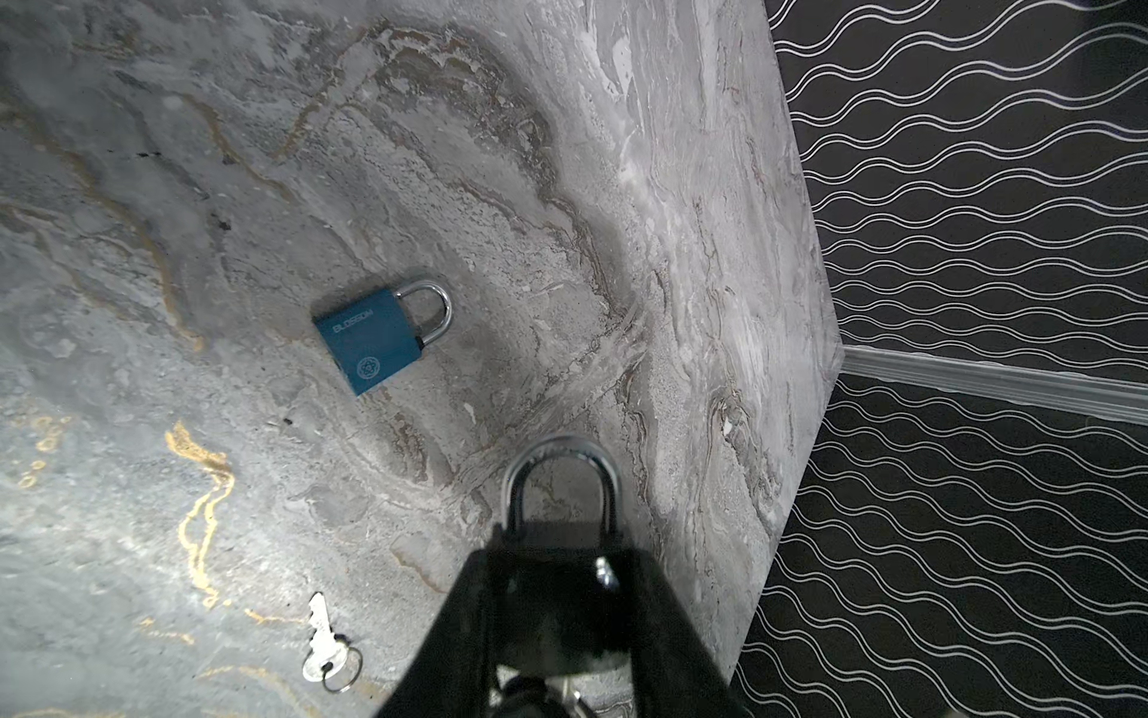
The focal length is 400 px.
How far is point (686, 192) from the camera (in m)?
0.351
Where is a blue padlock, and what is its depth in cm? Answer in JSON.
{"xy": [372, 346], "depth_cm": 18.5}
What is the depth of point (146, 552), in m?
0.153
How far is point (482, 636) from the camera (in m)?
0.072
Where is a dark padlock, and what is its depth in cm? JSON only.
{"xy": [559, 609], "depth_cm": 7.6}
